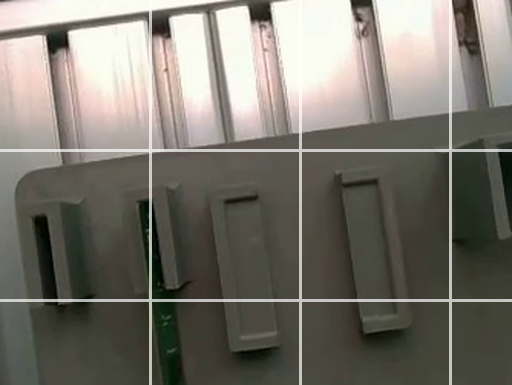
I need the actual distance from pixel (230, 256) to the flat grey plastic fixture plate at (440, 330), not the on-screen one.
around 8.3 centimeters
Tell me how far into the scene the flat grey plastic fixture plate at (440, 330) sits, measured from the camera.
around 22.3 centimeters
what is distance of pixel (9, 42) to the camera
around 23.6 centimeters
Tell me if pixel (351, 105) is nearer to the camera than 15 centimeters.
nope
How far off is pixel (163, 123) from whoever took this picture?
around 23.9 centimeters
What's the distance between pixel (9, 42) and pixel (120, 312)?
around 11.3 centimeters
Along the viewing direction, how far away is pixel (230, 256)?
around 21.5 centimeters
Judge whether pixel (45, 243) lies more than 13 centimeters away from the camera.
yep
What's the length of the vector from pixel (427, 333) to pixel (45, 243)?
around 14.1 centimeters
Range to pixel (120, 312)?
around 22.2 centimeters
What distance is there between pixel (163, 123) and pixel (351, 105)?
around 7.3 centimeters
